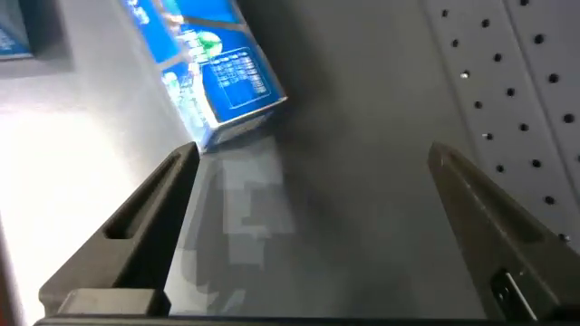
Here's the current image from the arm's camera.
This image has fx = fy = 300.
- viewer distance to point x=382, y=122: 0.22 m
- farther from camera (point x=352, y=246 vs point x=130, y=41): Point x=352, y=246
- depth reading for point x=316, y=60: 0.21 m
- estimated 3D distance, point x=352, y=246 to point x=316, y=60: 0.13 m
- point x=382, y=122 ↔ point x=464, y=147 distance: 0.07 m
- camera depth of point x=145, y=50: 0.17 m
- deeper of point x=464, y=147 and point x=332, y=291: Point x=464, y=147
- point x=130, y=41 distance from point x=332, y=291: 0.19 m
